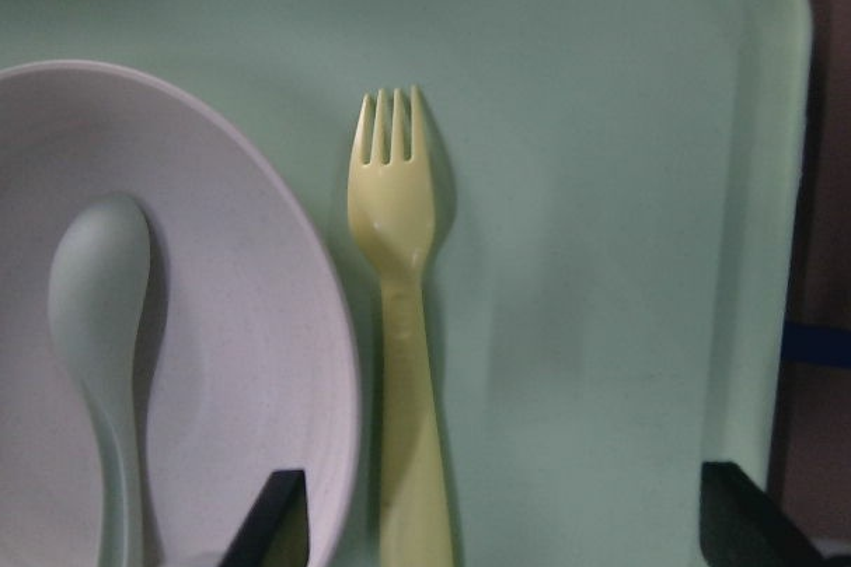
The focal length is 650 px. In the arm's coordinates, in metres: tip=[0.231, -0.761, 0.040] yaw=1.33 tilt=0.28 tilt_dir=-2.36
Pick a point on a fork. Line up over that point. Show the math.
Fork: at (390, 185)
Spot straight below the gripper: (517, 450)
Gap right in the image ≈ -0.034 m
Gap up in the image ≈ 0.078 m
Image right, in the arm's axes = (cos(yaw), sin(yaw)) = (cos(1.33), sin(1.33)) = (0.238, 0.971)
Image up, in the arm's axes = (-sin(yaw), cos(yaw)) = (-0.971, 0.238)
Move = gap right × image right + gap up × image up = -0.034 × (0.238, 0.971) + 0.078 × (-0.971, 0.238) = (-0.084, -0.014) m
Goal = tip + move = (0.231, -0.761) + (-0.084, -0.014) = (0.147, -0.775) m
Distance to move = √((-0.084)² + (-0.014)²) = 0.085 m
Lined up already (within 0.02 m)? 0.085 ≥ 0.02, so no
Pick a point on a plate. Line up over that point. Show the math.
Plate: at (247, 367)
Spot straight below the gripper: (517, 450)
Gap right in the image ≈ -0.083 m
Gap up in the image ≈ 0.024 m
Image right, in the arm's axes = (cos(yaw), sin(yaw)) = (cos(1.33), sin(1.33)) = (0.238, 0.971)
Image up, in the arm's axes = (-sin(yaw), cos(yaw)) = (-0.971, 0.238)
Move = gap right × image right + gap up × image up = -0.083 × (0.238, 0.971) + 0.024 × (-0.971, 0.238) = (-0.043, -0.075) m
Goal = tip + move = (0.231, -0.761) + (-0.043, -0.075) = (0.188, -0.836) m
Distance to move = √((-0.043)² + (-0.075)²) = 0.086 m
Lined up already (within 0.02 m)? 0.086 ≥ 0.02, so no
